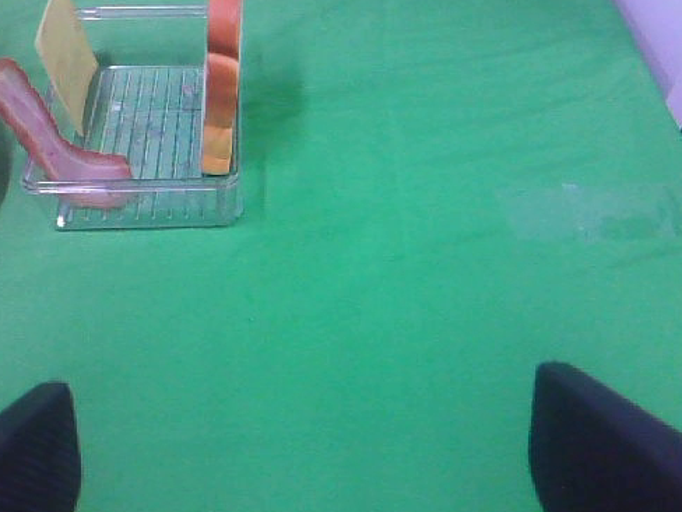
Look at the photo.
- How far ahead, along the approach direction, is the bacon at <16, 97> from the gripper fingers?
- about 12.4 inches
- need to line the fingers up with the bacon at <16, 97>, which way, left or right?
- left
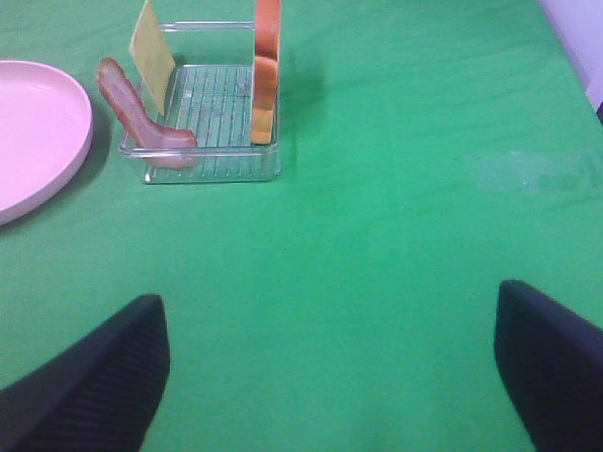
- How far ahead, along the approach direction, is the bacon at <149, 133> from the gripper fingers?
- about 13.3 inches
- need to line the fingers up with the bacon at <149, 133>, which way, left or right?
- left
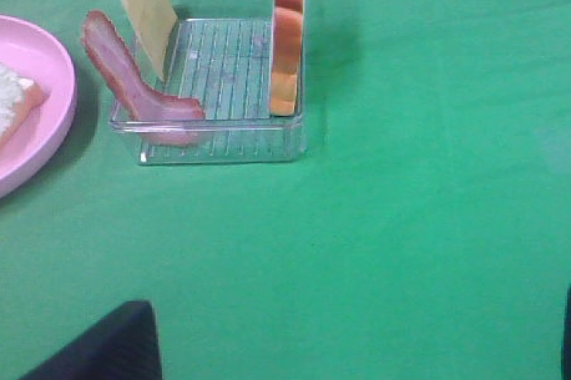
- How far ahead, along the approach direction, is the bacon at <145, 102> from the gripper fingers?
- about 13.4 inches
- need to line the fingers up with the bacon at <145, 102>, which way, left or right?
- left
